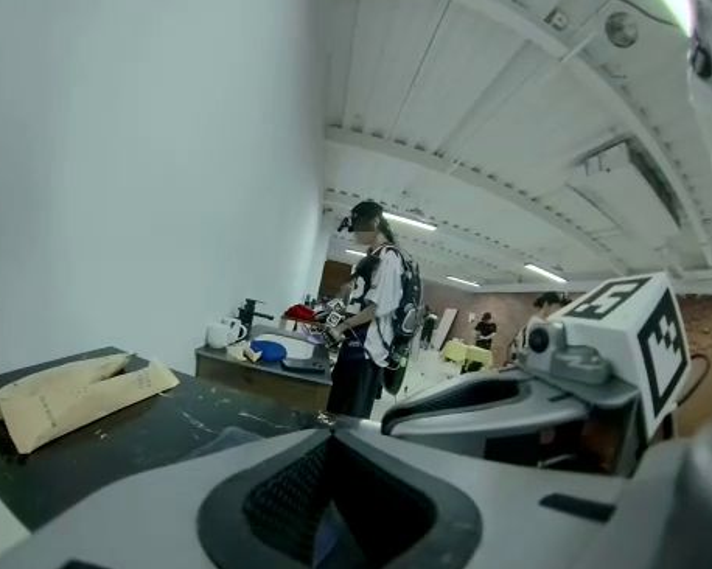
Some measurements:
Prompt: Depth-wise, the surface at <282, 311> or the surface at <521, 434>: which comes first?
Response: the surface at <521, 434>

Prompt: From the camera, how far is the surface at <490, 120> (m)?
Response: 1.826 meters

Prompt: I want to know how far the surface at <476, 202> is from the camera. Report lengths in m.
Response: 3.203 meters

Prompt: How much distance separates the camera from the surface at <448, 414> (m)?
Response: 0.107 meters

Prompt: Is it the surface at <240, 146> or the surface at <529, 361> that's farther from the camera?
Response: the surface at <240, 146>

Prompt: From the surface at <476, 202>, how far is the surface at <490, 120> (m)?
Response: 1.497 meters

